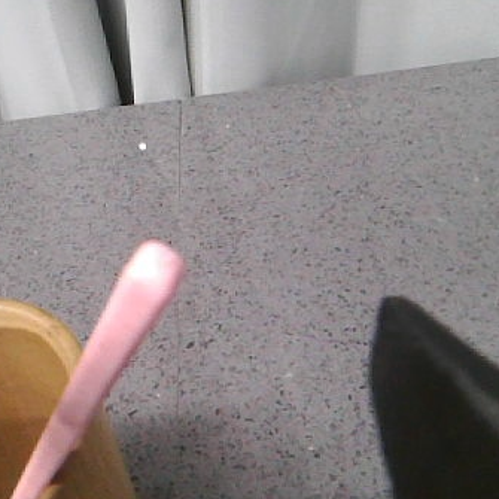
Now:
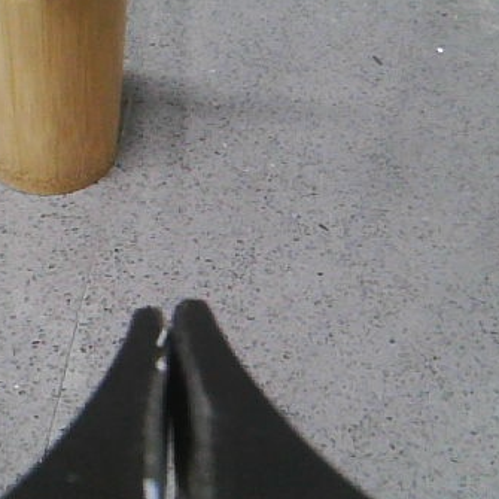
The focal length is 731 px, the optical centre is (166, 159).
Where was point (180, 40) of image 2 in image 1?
[230, 324]
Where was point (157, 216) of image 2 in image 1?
out of view
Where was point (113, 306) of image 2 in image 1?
out of view
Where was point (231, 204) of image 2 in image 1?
out of view
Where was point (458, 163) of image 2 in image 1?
out of view
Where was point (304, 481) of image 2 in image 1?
on the gripper
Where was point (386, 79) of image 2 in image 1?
out of view
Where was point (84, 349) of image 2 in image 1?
out of view
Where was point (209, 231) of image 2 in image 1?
out of view
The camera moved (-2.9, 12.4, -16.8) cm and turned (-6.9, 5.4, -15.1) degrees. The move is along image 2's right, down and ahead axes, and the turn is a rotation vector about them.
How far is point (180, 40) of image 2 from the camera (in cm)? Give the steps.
Same point in image 1: (230, 324)
Lens distortion: small
Without the rotation = (230, 324) rotated by (6.9, -5.4, 15.1) degrees = (128, 236)
Shift in y = 236 - 40 = 196 px
Pixels from centre = 236 - 159 = 77 px
Depth = (focal length × move down - pixels from centre × move ahead) / shift = (731 × 12.4 - 77 × (-16.8)) / 196 = (9064.4 - (-1293.6)) / 196 = 10358 / 196 = 52.8 cm
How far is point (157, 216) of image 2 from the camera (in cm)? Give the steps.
Same point in image 1: out of view, so can't triangulate
Estimated depth ≈ 40.3 cm
